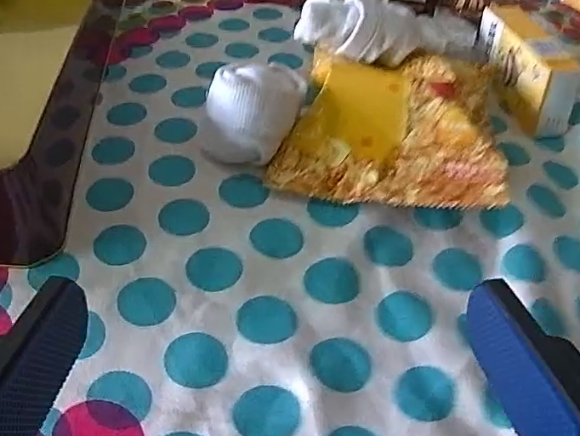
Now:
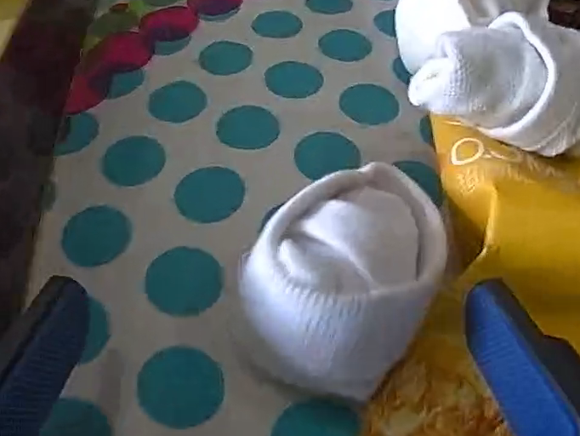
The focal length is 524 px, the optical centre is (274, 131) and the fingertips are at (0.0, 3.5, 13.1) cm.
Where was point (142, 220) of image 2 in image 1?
[152, 107]
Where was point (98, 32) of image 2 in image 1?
[121, 28]
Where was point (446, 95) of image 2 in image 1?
[308, 29]
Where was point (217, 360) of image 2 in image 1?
[192, 159]
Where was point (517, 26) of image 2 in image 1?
[351, 0]
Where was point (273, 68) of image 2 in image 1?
[230, 45]
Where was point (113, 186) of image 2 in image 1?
[136, 94]
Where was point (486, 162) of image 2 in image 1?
[330, 60]
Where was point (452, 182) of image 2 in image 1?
[315, 73]
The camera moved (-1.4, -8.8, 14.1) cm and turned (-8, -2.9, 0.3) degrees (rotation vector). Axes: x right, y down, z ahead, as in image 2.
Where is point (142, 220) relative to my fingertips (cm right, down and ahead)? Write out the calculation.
In image 1: (152, 107)
Lens distortion: small
Without the rotation = (152, 107) rotated by (8, 2.9, -0.3) degrees = (178, 34)
Parallax in y = 34 - 220 = -186 px
Pixels from centre = 34 - 131 = -97 px
Depth = (focal length * move down - pixels from centre * move ahead) / parallax = (524 * (-8.8) - (-97) * 14.1) / (-186) = (-4611.2 - (-1367.7)) / (-186) = -3243.5 / (-186) = 17.4 cm
Right of the camera = (x - centre x) * depth / focal length = (142 - 274) * 17.4 / 524 = -4.4 cm
Down from the camera = (y - centre y) * depth / focal length = (220 - 131) * 17.4 / 524 = 3.0 cm
Offset = (right, down, depth) - fingertips = (-4.4, 3.0, 17.4) - (0.0, 3.5, 13.1) = (-4.4, -0.5, 4.3) cm
If I closed now, would that point be between the fingertips? no
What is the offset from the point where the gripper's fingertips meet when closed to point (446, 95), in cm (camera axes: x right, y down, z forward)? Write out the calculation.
In image 1: (308, 29)
Lens distortion: small
Without the rotation = (308, 29) rotated by (8, 2.9, -0.3) degrees = (336, -51)
Parallax in y = -51 - 95 = -146 px
Pixels from centre = -51 - 131 = -182 px
Depth = (focal length * move down - pixels from centre * move ahead) / parallax = (524 * (-8.8) - (-182) * 14.1) / (-146) = (-4611.2 - (-2566.2)) / (-146) = -2045 / (-146) = 14.0 cm
Right of the camera ~ 4.8 cm
Down from the camera ~ -1.0 cm
Offset = (right, down, depth) - fingertips = (4.8, -1.0, 14.0) - (0.0, 3.5, 13.1) = (4.8, -4.5, 0.9) cm
If I closed now, would that point be between the fingertips? no
